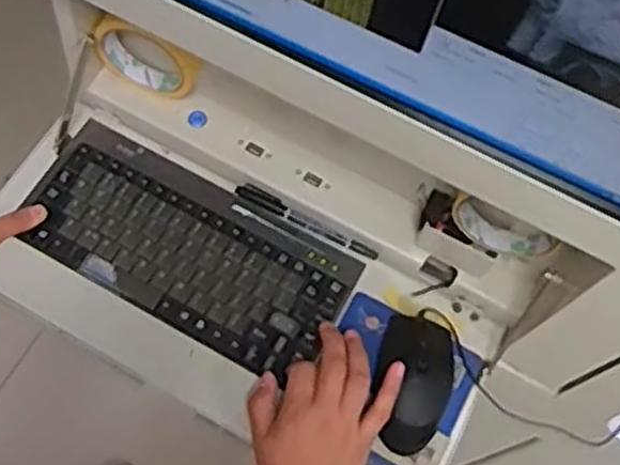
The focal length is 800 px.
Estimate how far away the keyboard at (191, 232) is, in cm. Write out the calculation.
Opposite edges: (33, 188), (317, 350)
Physical size ~ 29.4 cm
Apparent size = sqrt((317 - 33)**2 + (350 - 188)**2) = 327 px
Depth = focal length * physical size / apparent size = 800 * 29.4 / 327 = 71.9 cm
